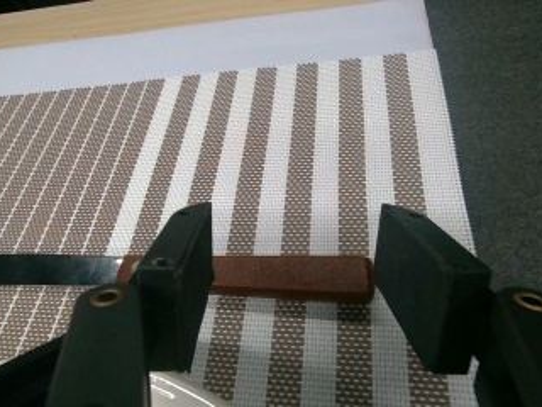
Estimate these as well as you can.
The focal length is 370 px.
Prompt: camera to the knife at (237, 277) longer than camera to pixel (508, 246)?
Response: no

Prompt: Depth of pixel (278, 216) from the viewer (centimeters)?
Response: 15.5 cm

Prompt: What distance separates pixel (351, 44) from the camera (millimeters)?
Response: 202 mm

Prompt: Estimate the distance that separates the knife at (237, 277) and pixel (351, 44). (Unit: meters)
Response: 0.146 m

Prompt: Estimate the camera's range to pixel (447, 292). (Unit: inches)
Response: 2.8 in

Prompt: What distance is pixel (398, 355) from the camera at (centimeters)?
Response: 12.1 cm

